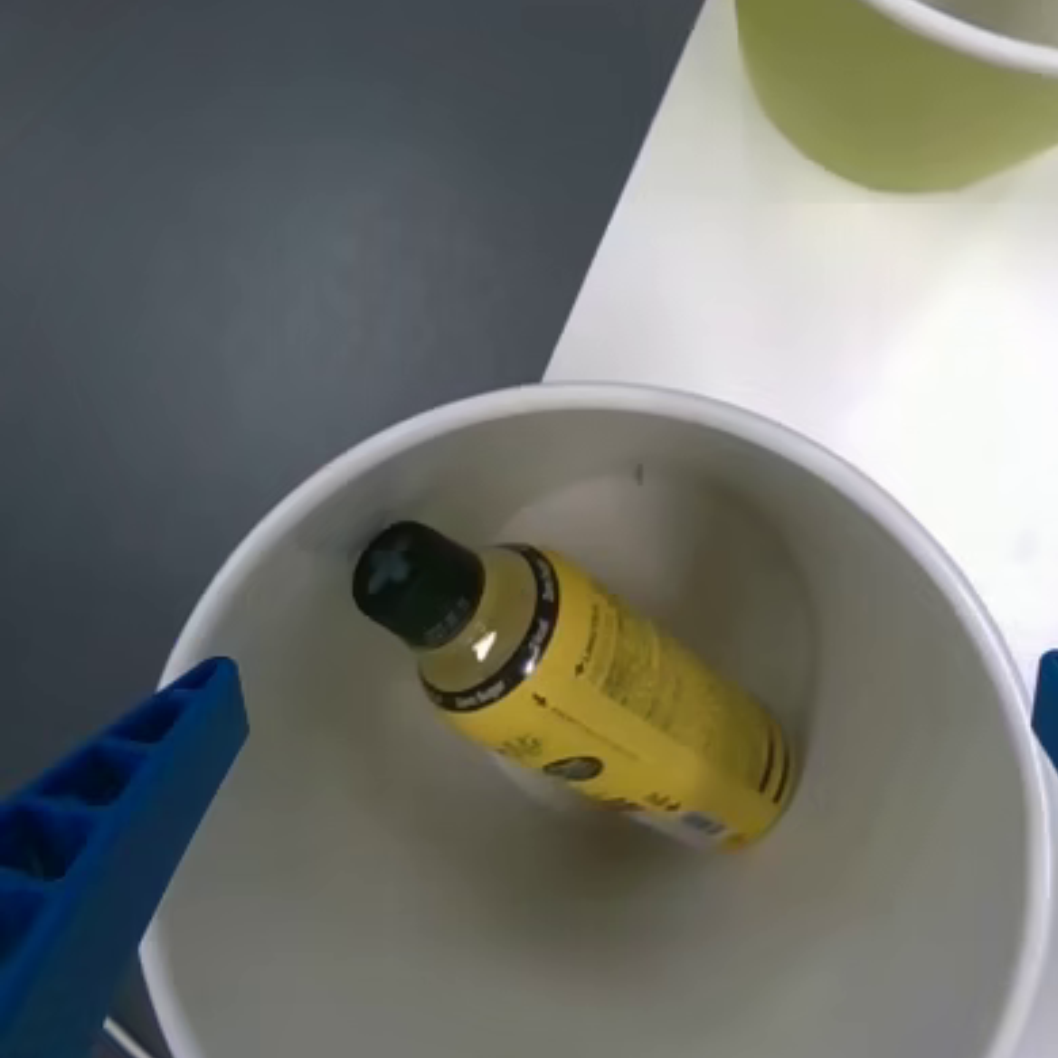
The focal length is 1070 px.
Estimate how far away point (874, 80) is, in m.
0.30
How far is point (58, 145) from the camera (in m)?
0.50
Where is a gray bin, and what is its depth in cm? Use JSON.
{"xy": [408, 975], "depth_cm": 30.9}
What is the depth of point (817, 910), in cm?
33.7
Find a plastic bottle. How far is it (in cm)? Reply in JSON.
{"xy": [600, 690], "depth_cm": 32.3}
